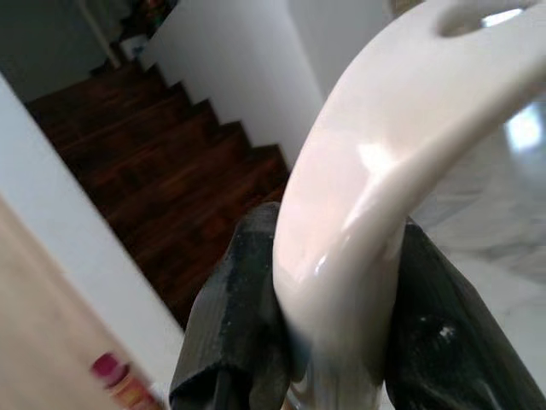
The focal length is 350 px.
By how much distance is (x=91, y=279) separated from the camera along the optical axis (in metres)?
0.875

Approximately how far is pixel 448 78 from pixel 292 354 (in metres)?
0.064

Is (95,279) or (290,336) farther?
(95,279)

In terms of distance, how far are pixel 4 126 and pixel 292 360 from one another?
1013 millimetres

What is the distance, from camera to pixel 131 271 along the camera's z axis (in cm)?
92.3

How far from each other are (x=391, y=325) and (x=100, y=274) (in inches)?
37.82

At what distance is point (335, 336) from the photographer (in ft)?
0.196

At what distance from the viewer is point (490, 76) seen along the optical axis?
0.066m

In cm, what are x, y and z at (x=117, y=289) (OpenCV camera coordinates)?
(-41.5, 23.6, 90.6)

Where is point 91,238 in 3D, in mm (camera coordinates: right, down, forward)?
(-465, 100, 874)

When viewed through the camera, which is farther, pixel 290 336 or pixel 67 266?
pixel 67 266

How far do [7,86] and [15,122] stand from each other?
84 mm

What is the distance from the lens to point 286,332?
0.063 metres

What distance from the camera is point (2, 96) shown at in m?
0.819

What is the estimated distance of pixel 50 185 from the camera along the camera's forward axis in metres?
0.844

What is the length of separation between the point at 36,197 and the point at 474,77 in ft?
3.218

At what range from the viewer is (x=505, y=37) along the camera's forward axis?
66mm

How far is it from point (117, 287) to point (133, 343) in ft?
0.554

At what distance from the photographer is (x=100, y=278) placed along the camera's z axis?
34.82 inches

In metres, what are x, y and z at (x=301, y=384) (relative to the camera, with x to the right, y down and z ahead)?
(0.005, 0.036, 0.067)
